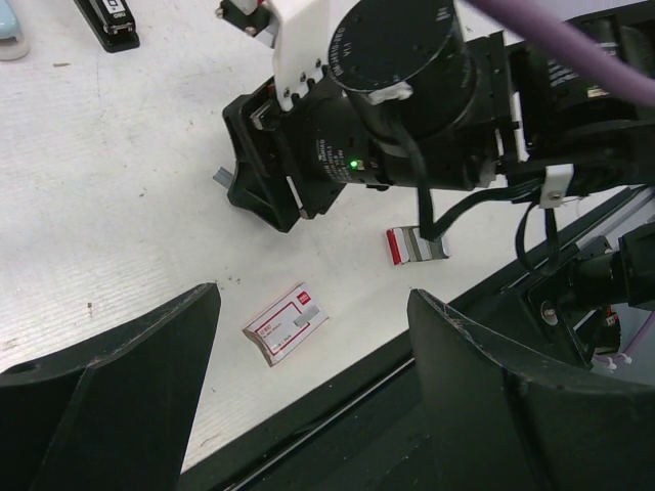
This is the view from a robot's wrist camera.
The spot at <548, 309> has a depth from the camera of 47.7 cm.
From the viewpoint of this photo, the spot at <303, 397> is 34.8 cm away.
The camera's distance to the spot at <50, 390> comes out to 6.1 cm.
